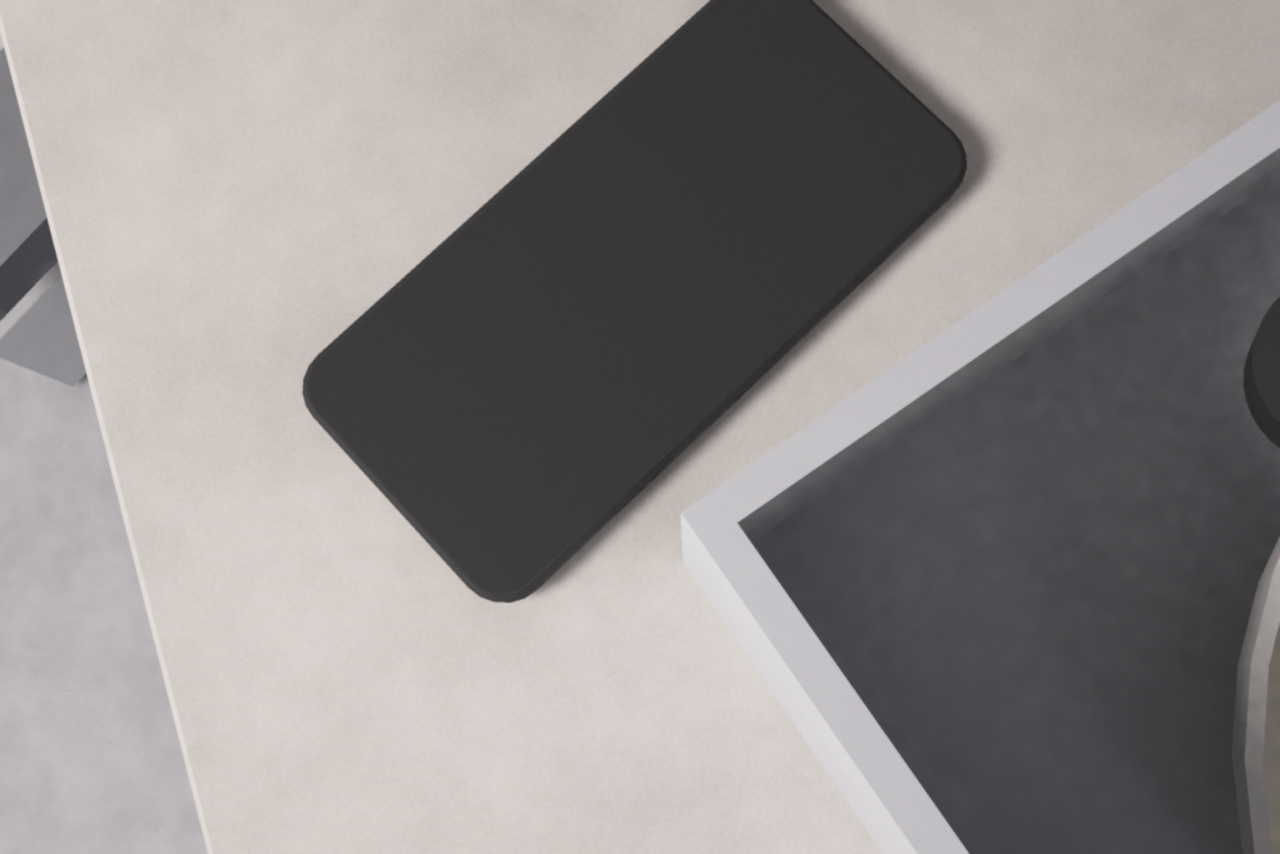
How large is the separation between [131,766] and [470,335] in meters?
1.05

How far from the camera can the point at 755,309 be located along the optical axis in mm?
281

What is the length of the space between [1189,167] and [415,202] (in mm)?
186

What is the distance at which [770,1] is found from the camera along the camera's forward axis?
294 mm

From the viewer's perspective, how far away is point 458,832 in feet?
0.89

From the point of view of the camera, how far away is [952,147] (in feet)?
0.94

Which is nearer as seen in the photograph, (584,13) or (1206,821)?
(1206,821)

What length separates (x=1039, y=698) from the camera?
269 millimetres

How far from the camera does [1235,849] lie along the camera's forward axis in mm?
262

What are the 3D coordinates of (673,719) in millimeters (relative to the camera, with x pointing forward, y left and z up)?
(274, -8, -67)

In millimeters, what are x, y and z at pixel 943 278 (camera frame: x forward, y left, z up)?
(289, -73, 36)

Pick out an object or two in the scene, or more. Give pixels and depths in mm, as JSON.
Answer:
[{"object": "phone", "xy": [631, 286], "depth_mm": 283}]

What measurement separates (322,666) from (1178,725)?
194mm

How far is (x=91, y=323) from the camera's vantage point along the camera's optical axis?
29.5 cm

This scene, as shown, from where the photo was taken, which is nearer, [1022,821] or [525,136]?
[1022,821]

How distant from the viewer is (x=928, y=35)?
0.982 feet

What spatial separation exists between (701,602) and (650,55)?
0.436 ft

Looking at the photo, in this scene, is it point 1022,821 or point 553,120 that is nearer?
point 1022,821
